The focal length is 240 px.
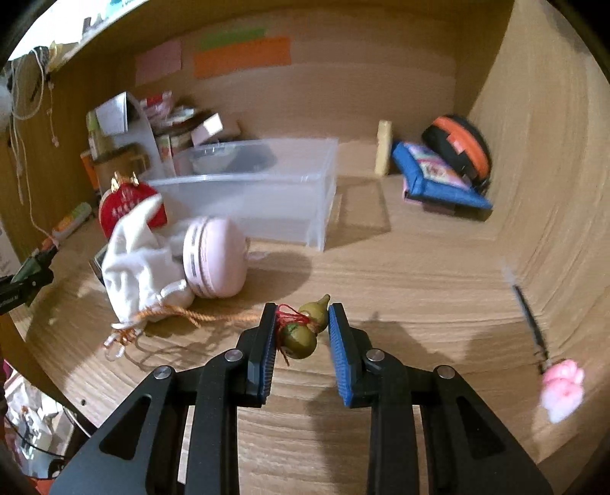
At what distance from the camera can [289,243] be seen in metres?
0.242

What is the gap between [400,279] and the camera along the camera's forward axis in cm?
19.5

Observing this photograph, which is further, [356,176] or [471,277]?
[356,176]

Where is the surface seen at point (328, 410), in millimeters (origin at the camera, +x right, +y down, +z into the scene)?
(15, 90, 112)

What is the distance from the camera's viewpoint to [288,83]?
0.357 metres

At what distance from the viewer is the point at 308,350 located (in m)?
0.101

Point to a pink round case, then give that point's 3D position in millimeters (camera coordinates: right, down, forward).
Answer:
(215, 262), at (-57, 6, 150)

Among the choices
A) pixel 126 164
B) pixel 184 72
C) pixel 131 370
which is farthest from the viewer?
pixel 184 72

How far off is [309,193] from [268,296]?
3.64 inches

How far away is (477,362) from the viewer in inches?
4.74

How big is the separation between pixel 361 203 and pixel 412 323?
19.7 centimetres

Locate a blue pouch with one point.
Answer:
[435,175]

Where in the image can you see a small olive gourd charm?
[305, 331]

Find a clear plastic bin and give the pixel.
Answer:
(266, 201)

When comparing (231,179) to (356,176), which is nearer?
(231,179)

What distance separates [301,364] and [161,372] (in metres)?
0.094

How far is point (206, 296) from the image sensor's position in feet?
0.542

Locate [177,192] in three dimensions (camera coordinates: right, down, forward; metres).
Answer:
(-0.136, -0.066, 0.228)

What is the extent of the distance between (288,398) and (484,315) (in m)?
0.172

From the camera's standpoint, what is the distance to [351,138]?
1.336 ft

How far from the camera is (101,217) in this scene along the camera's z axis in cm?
18.0
